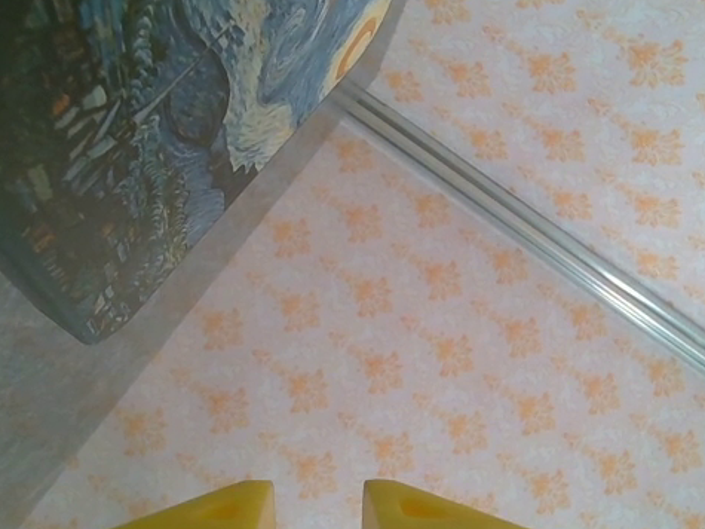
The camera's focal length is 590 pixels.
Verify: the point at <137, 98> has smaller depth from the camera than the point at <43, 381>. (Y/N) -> Y
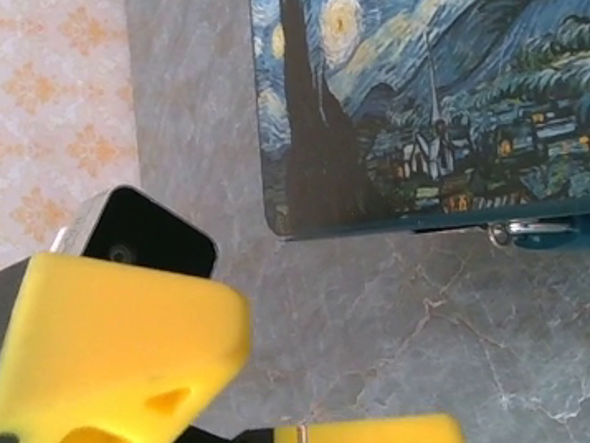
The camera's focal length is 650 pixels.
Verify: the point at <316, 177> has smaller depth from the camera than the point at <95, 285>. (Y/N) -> N
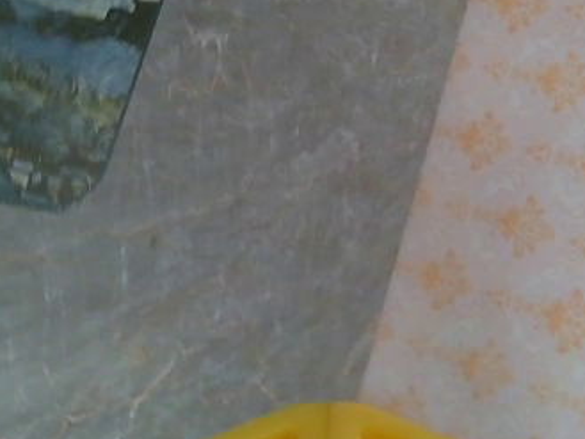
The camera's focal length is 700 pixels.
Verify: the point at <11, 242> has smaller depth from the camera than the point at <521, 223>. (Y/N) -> Y
